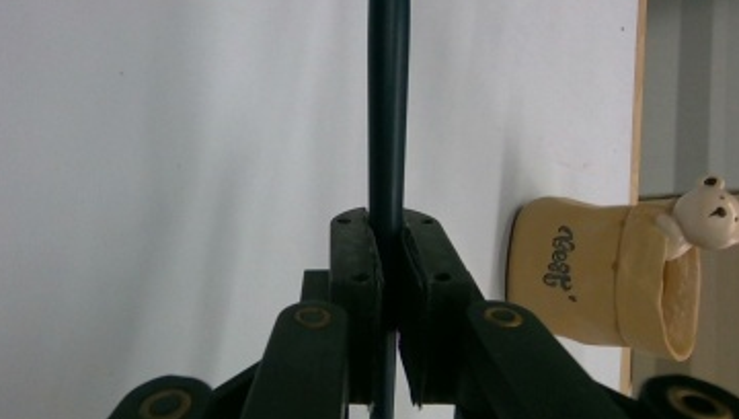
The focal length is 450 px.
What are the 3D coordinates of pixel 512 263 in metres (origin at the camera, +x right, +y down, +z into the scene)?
(0.080, 0.031, 0.254)

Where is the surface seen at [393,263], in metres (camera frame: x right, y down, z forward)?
(0.004, 0.010, 0.084)

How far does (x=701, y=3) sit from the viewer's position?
4.461ft

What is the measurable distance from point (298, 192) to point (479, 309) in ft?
0.347

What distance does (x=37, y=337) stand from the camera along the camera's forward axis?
0.105 m

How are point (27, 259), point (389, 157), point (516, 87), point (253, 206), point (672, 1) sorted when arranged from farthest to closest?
point (672, 1)
point (516, 87)
point (253, 206)
point (27, 259)
point (389, 157)

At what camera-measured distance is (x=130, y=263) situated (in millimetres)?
121

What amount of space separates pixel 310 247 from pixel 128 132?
0.238 feet

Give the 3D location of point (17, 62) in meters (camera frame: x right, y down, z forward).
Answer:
(-0.088, -0.037, 0.106)

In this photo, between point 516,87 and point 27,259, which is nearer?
point 27,259

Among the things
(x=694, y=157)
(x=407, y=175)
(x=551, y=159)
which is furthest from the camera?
(x=694, y=157)

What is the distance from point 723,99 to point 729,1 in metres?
0.286

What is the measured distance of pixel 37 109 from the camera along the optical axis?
0.356 feet

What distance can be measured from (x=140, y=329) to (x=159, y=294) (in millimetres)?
11

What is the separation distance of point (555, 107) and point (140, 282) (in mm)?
289

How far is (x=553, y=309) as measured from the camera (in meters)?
0.235

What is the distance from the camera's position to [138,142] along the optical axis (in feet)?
0.410

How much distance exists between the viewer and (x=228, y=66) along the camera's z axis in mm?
147

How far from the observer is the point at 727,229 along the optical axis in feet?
0.645

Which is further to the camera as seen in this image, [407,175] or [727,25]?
[727,25]

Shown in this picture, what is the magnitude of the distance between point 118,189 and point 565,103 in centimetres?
30.5

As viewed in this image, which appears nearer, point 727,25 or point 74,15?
point 74,15

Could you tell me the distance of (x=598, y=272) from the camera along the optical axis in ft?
0.726
